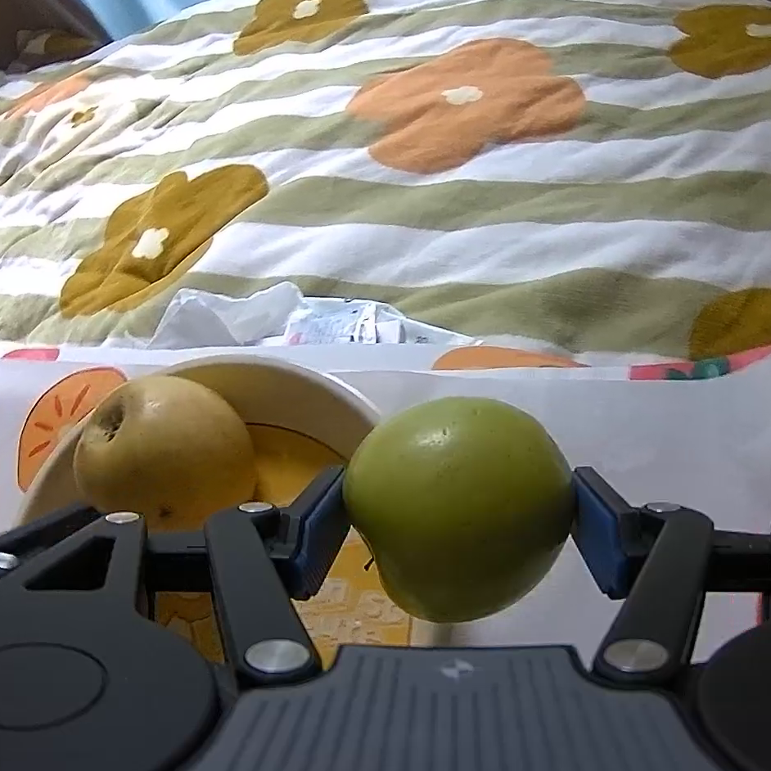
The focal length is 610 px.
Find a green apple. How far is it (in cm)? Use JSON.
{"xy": [457, 494], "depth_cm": 11.3}
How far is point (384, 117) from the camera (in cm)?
70.0
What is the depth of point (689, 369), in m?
0.242
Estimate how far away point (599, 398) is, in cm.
24.3
